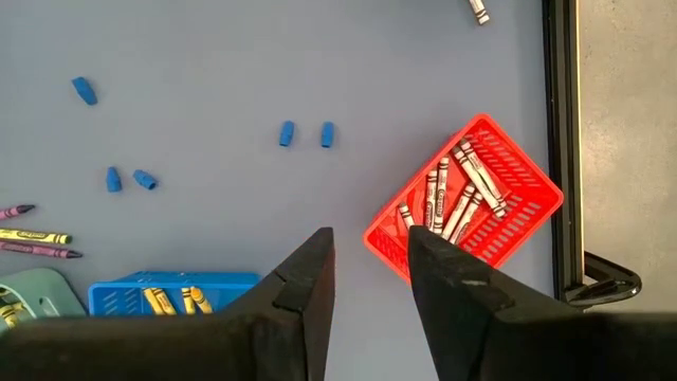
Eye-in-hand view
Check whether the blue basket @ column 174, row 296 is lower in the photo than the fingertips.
Yes.

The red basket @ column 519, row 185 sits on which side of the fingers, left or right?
right

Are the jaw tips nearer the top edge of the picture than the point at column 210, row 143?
No.

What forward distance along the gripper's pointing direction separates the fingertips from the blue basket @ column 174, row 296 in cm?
19.8 centimetres from the fingertips.

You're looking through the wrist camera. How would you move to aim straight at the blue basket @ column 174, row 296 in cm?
18.1 centimetres to the left and 17.4 centimetres down should do it.

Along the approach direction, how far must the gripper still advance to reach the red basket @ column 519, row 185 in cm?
The red basket @ column 519, row 185 is 21.9 centimetres ahead.

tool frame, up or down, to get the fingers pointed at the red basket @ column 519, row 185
For pointing at the red basket @ column 519, row 185, the required vertical shift in gripper coordinates is down.

